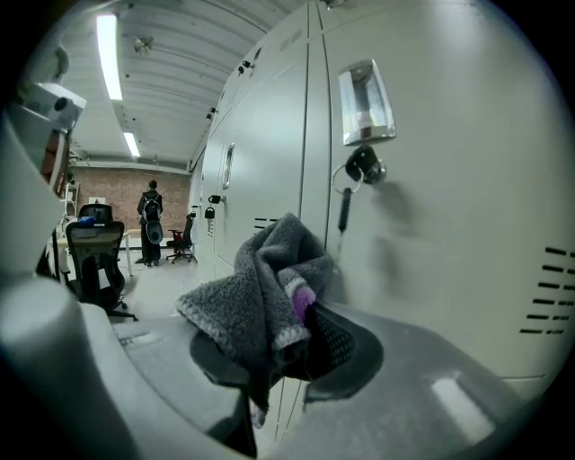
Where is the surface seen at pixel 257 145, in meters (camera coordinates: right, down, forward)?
(-0.051, -0.138, 0.201)

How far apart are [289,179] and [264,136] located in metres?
0.105

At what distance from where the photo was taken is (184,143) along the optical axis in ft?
8.737

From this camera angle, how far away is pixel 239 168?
24.5cm

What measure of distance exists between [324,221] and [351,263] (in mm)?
43

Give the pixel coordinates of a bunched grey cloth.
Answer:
[265,296]

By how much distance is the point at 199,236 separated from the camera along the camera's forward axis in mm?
527

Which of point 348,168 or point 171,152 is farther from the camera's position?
point 171,152

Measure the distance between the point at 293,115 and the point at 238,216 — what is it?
0.185 m

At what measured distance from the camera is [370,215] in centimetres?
9.2

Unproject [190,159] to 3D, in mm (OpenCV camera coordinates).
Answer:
(-3168, -2289, 3590)

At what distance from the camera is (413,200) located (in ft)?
0.231

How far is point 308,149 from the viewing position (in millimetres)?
130

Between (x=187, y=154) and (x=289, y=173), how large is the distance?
4.930m

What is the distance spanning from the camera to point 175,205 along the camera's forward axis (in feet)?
12.554

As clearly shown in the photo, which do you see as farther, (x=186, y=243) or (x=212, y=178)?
(x=186, y=243)

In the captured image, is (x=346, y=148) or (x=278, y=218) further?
(x=278, y=218)

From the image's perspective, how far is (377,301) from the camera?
8.6 centimetres
